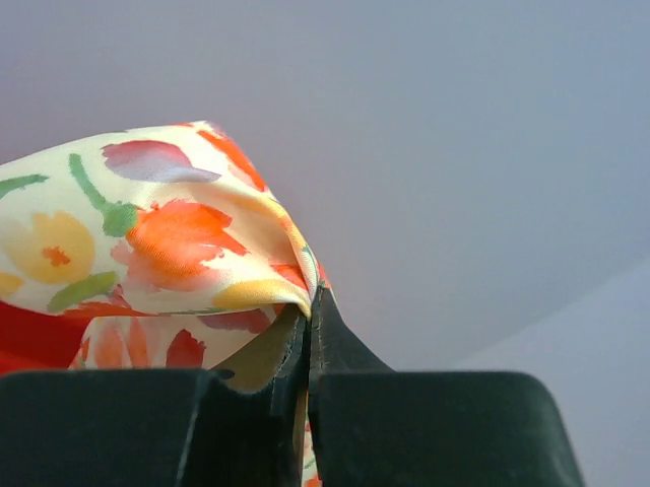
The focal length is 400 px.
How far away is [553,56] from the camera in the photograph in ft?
0.886

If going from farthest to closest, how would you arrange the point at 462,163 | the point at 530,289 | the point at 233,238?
the point at 530,289
the point at 462,163
the point at 233,238

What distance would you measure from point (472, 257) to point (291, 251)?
0.251 metres

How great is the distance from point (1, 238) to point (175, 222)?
0.144 ft

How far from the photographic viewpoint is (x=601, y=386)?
388 millimetres

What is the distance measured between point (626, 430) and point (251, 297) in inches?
17.95

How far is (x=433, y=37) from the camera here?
0.826 feet

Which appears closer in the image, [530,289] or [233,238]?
[233,238]

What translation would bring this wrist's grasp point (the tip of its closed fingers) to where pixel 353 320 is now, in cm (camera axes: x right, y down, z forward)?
(3.0, 4.8, 22.0)

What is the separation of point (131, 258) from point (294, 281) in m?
0.047

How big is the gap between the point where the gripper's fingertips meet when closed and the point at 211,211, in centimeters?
4.9

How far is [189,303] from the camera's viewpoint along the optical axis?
11.7cm

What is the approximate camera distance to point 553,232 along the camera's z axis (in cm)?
33.4

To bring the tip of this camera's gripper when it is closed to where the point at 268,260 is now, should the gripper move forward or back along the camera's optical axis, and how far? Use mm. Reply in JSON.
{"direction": "back", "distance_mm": 22}

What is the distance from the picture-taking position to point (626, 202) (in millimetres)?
321

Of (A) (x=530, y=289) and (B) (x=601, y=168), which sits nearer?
(B) (x=601, y=168)

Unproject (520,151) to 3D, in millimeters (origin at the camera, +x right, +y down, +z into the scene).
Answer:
(144, -71, 296)

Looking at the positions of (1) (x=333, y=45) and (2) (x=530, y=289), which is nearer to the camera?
(1) (x=333, y=45)

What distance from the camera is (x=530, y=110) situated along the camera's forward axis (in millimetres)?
282

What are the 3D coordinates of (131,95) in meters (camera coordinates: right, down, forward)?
(-0.124, -0.095, 0.252)

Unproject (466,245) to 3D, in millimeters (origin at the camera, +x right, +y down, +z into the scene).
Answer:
(116, -1, 334)

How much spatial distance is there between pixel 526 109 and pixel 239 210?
24.4cm

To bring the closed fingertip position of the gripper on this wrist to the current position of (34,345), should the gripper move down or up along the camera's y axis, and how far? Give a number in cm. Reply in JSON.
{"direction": "down", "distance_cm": 6.3}

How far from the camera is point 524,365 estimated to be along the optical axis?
0.411 meters

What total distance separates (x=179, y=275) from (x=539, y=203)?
299 mm

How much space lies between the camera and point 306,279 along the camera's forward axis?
0.129 m

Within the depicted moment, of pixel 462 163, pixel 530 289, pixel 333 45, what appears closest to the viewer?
pixel 333 45
